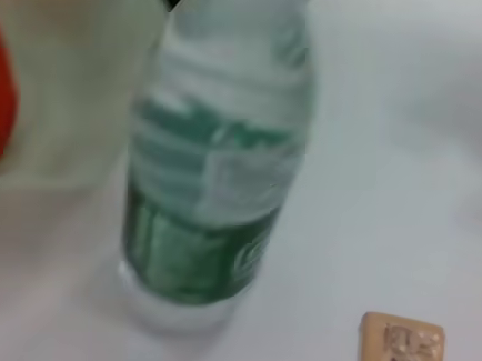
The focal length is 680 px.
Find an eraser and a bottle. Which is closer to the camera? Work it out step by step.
Eraser: pixel (401, 344), depth ≈ 28.2 cm
Bottle: pixel (224, 113), depth ≈ 19.3 cm
Depths: 19.3 < 28.2
Closer to the camera: bottle
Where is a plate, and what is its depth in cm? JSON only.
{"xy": [91, 1], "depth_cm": 37.5}
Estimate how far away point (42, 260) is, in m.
0.30
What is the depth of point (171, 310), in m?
0.27
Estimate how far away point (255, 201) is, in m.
0.22
